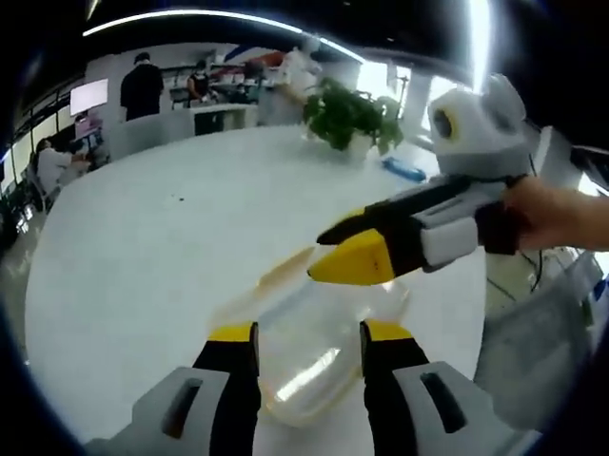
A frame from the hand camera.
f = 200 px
Query: Distance, the potted green plant at (x=352, y=116) to the yellow latch at (x=285, y=271)? (in m) Tell me briefly.
Result: Estimated: 0.533m.
Query: Pick the farther one: the round white bench at (x=162, y=247) or the potted green plant at (x=352, y=116). Tell me briefly.
Result: The potted green plant is the more distant one.
Query: From the camera's point of view, is the point at (x=451, y=118) or the point at (x=304, y=86) farther away? Tell me briefly.
Result: The point at (x=304, y=86) is more distant.
Query: The yellow latch at (x=285, y=271) and the point at (x=341, y=75): which is further from the camera? Tell me briefly.
Result: It would be the point at (x=341, y=75).
Query: How far from the camera would you say the point at (x=180, y=258) is? (in m) Tell me briefly.
Result: Looks like 0.242m.
Query: the depth at the point at (x=242, y=125)? (in m) Tell me briefly.
Result: Estimated at 2.670m.
Query: Can you tell how far the point at (x=248, y=70) is from the camera? (in m) Tell me briefly.
Result: Around 3.307m.
